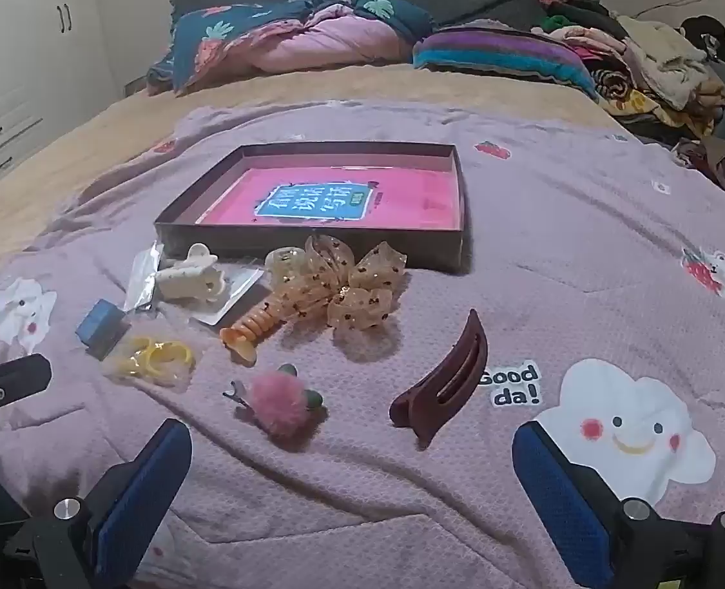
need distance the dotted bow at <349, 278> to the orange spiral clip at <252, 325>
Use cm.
8.1 cm.
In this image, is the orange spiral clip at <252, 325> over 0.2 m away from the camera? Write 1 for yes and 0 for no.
1
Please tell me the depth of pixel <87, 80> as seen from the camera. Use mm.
1988 mm.
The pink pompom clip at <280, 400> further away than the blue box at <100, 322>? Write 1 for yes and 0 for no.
0
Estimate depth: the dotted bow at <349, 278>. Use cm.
29.8 cm.
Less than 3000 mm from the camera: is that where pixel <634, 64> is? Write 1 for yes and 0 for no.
1
